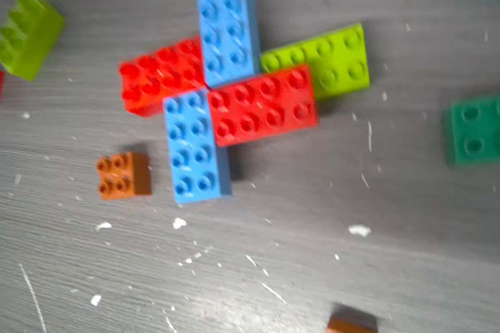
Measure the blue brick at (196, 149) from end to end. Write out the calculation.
Actual size ≈ 6.3 cm
Endpoints: (187, 92), (204, 199)
Apparent size = √((204 - 187)² + (199 - 92)²) = 108 px
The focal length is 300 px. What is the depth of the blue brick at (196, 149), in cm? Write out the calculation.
Distance from the camera = focal length × actual size / apparent size = 300 × 6.3 / 108 = 17.5 cm
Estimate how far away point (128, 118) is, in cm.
24.8
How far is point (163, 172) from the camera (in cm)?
23.7
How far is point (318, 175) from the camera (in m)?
0.199
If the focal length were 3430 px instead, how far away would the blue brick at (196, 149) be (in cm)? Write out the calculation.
Distance from the camera = focal length × actual size / apparent size = 3430 × 6.3 / 108 = 200.1 cm
